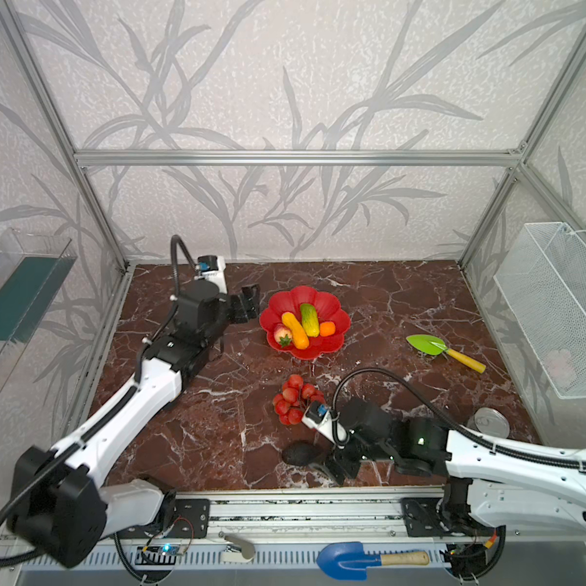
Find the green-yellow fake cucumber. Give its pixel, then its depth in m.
(309, 314), 1.044 m
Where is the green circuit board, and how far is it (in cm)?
(148, 555), 74.2 cm
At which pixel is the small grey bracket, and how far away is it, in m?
(239, 549), 0.712 m
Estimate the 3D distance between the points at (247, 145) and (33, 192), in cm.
53.0
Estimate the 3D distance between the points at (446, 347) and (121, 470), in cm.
88.3
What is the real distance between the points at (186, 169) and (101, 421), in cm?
75.1
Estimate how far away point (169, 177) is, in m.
1.032
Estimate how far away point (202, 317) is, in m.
0.593
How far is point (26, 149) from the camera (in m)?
0.814
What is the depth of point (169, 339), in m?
0.594
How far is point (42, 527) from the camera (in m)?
0.413
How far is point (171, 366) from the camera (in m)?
0.548
